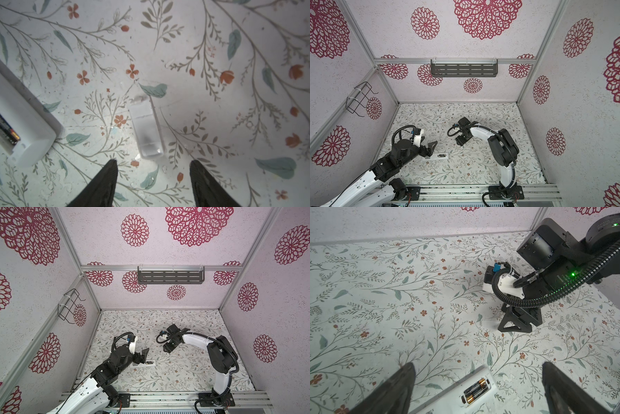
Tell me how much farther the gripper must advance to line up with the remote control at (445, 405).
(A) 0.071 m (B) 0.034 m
A
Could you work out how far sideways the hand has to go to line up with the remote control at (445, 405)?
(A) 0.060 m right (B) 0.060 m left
B
